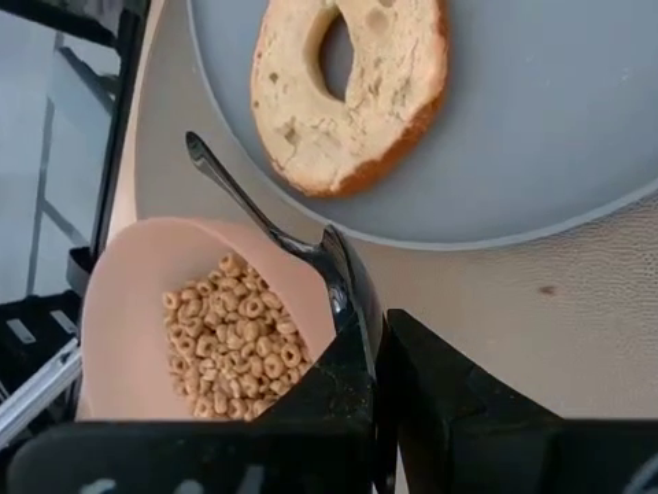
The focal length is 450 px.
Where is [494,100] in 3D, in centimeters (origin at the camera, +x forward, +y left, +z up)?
(16.4, -6.1, 5.4)

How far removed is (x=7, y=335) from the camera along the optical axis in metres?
0.50

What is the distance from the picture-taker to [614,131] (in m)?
0.14

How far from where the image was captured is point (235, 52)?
0.22 m

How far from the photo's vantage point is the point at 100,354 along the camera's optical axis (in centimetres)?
25.3

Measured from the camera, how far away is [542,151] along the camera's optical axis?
0.506ft

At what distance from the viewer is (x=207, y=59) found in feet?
0.76

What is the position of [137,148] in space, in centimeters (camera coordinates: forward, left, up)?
(30.2, 12.8, 6.6)

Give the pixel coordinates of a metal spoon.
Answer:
(251, 206)

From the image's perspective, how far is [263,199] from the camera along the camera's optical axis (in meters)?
0.24

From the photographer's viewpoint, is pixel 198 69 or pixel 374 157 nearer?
pixel 374 157

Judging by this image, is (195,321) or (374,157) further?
(195,321)

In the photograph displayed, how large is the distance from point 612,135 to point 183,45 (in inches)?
9.11

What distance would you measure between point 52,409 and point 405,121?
1.313 ft

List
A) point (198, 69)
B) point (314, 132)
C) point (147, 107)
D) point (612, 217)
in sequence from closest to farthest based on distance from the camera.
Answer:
1. point (612, 217)
2. point (314, 132)
3. point (198, 69)
4. point (147, 107)

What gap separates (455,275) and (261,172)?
0.338ft

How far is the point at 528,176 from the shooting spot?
156mm
